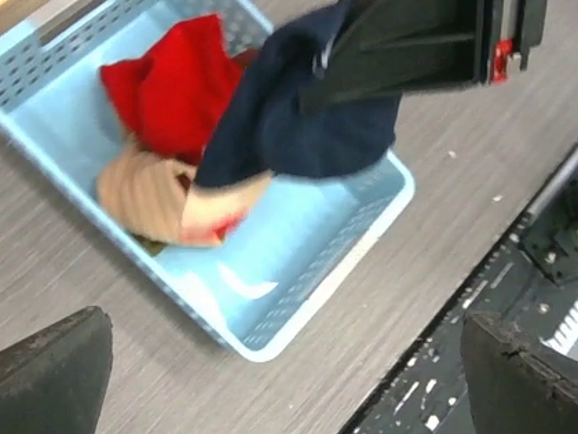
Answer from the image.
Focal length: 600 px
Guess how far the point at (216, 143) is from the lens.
About 28.2 cm
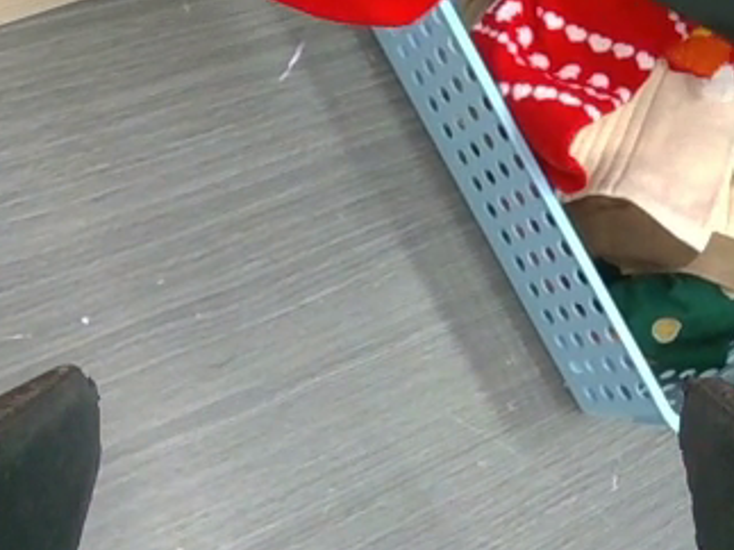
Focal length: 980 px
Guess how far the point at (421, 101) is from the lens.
About 48.8 cm
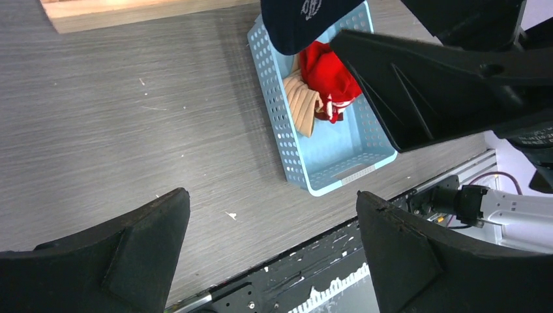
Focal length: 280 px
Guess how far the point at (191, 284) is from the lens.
About 44.2 cm
